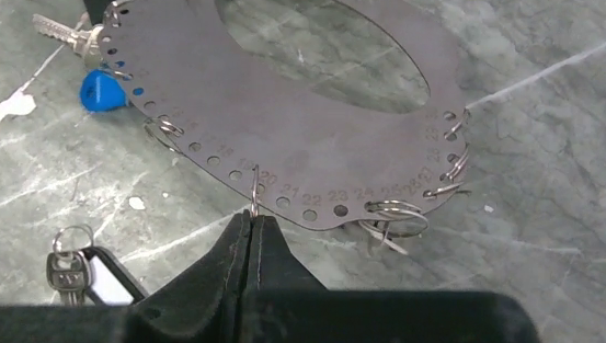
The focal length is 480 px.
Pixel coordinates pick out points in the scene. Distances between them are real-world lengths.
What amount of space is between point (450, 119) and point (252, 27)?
0.346ft

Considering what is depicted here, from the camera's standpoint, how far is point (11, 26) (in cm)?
23.4

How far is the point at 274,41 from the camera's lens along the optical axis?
0.765 ft

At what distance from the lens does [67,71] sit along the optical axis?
234mm

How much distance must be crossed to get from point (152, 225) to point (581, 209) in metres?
0.207

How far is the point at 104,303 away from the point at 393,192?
15.2 cm

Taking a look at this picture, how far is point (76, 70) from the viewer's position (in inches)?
9.22

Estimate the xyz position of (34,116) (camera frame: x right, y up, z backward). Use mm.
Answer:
(-138, 28, -235)

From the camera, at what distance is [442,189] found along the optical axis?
0.222 meters

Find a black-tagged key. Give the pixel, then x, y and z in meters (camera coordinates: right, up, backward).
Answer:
(70, 260), at (-0.118, -0.045, -0.234)

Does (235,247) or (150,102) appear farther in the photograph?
(150,102)

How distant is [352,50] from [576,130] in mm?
113

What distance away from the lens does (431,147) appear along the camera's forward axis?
0.738ft

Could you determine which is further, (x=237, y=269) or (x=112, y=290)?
(x=112, y=290)

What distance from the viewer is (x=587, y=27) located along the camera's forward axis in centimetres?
23.2

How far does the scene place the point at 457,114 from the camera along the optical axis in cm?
22.7

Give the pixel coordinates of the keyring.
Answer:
(255,194)

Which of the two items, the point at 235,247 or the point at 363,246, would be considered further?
the point at 363,246

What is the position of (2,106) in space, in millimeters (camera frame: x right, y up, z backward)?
(-155, 33, -235)
